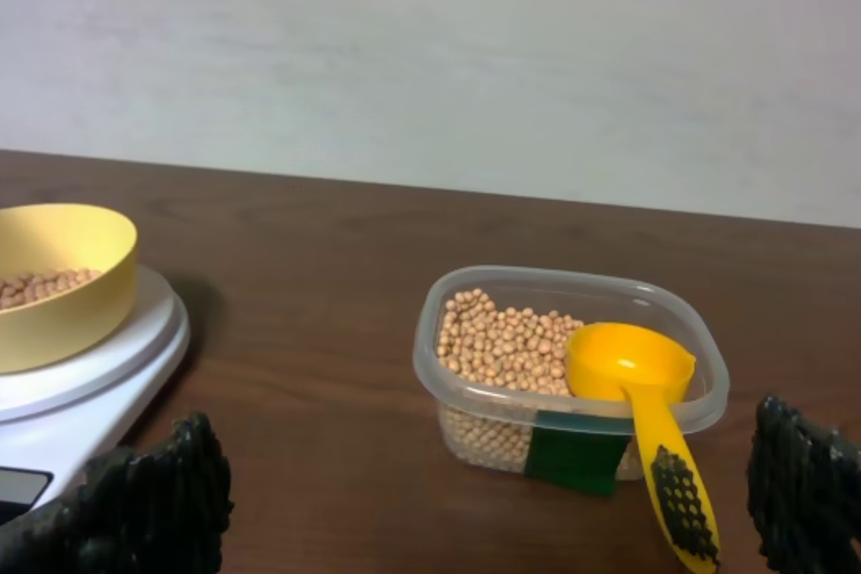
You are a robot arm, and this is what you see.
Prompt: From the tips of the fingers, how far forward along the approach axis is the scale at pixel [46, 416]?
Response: 14.3 cm.

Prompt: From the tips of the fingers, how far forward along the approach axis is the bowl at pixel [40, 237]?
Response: 23.4 cm.

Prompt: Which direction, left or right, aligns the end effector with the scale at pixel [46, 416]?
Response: Left, as far as I can tell.

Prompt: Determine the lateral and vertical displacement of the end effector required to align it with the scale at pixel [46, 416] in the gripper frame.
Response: It's 22.2 cm left and 10.6 cm down.

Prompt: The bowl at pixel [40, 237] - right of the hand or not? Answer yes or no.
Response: no

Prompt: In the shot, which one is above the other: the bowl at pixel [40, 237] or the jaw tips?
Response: In the shot, the bowl at pixel [40, 237] is above the jaw tips.

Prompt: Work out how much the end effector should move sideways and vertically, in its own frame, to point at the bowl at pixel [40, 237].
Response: Go 27.3 cm left and 4.2 cm down.

